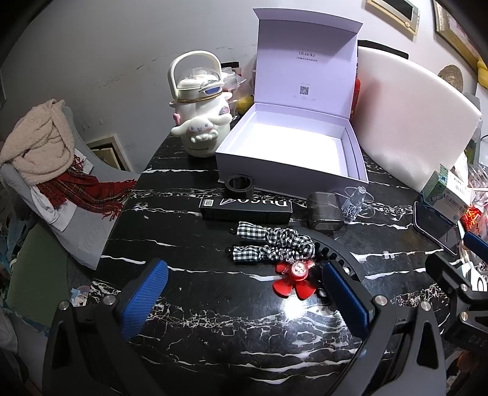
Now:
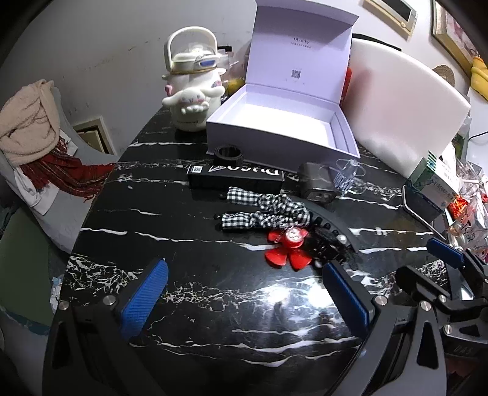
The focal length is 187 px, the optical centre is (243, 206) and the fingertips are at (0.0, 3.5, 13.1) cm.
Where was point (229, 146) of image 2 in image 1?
[240, 176]
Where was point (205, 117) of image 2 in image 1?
[215, 145]
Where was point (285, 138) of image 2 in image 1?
[293, 167]
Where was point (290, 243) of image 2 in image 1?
[296, 277]
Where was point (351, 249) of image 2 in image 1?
[355, 277]
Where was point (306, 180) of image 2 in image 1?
[315, 207]
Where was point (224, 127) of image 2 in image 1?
[233, 157]
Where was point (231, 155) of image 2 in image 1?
[241, 187]
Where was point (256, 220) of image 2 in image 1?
[264, 253]
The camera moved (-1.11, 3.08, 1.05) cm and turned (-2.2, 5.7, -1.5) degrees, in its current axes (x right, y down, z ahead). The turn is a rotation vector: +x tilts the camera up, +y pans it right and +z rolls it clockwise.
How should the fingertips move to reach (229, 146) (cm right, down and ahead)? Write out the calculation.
Match in image 1: (240, 176)
Lens distortion: too large to triangulate
Depth: about 25.7 cm
Right of the camera: about -1.9 cm
Down from the camera: about -8.4 cm
From the fingertips = (right, down, depth) - fingertips = (-1.9, -8.4, 25.7) - (0.0, 3.5, 13.1) = (-1.9, -11.9, 12.6) cm
Between the fingers? no
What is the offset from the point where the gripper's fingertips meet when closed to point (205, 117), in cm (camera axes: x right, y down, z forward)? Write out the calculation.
Match in image 1: (215, 145)
Lens distortion: too large to triangulate
Depth: about 28.8 cm
Right of the camera: about -6.3 cm
Down from the camera: about -15.0 cm
From the fingertips = (right, down, depth) - fingertips = (-6.3, -15.0, 28.8) - (0.0, 3.5, 13.1) = (-6.3, -18.5, 15.7) cm
Between the fingers? no
